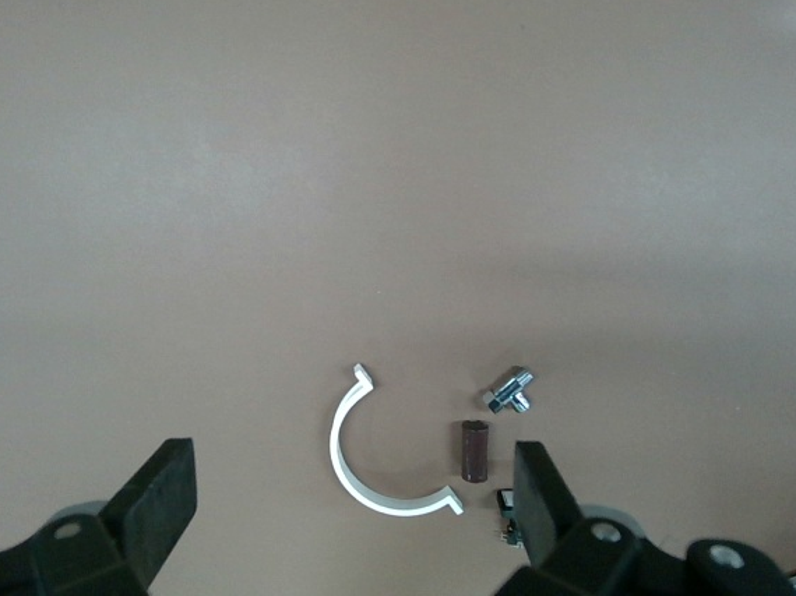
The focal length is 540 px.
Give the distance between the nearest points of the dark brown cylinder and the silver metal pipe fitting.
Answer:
1.5 cm.
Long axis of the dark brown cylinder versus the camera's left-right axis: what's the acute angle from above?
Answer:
87 deg.
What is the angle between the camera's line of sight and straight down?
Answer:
9 deg.
